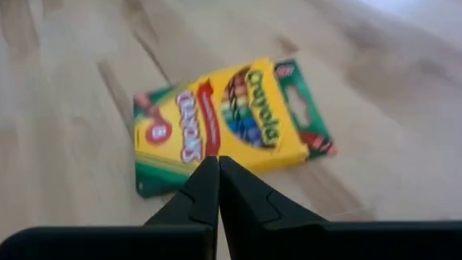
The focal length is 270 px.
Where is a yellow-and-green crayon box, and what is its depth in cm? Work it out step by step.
Position in the image: (228, 126)
Edge pixels: (134, 144), (314, 103)
Size in the image = √((314 - 134)² + (144 - 103)²) = 185 px
True size ≈ 11.4 cm
Distance = focal length · true size / size in the image = 270 · 11.4 / 185 = 16.6 cm
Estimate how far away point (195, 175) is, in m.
0.087
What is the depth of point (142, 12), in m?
0.262
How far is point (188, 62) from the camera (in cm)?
21.1
